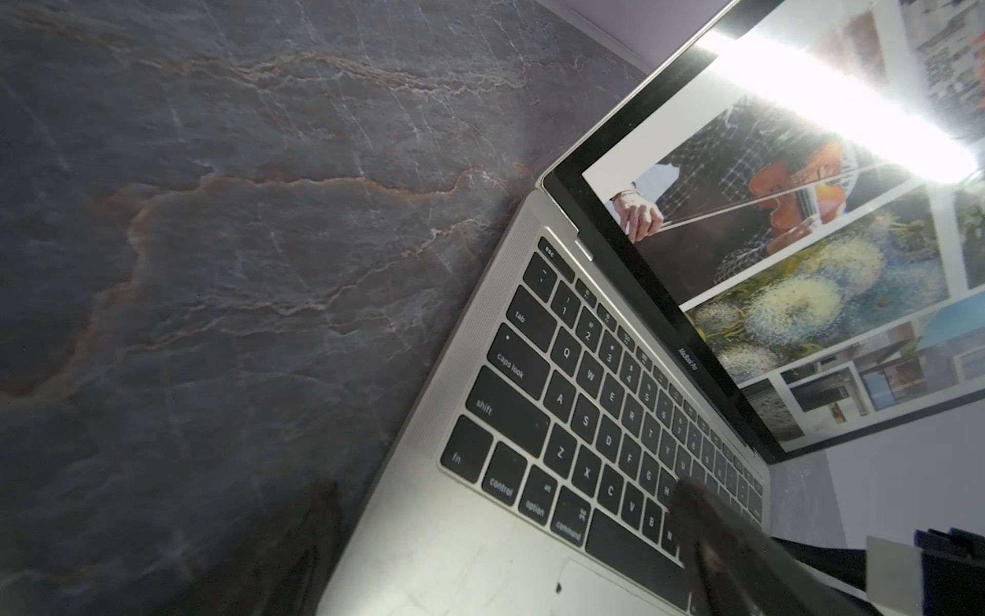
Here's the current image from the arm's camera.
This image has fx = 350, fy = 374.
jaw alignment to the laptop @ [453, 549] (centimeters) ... left 1.4 / down 2.8
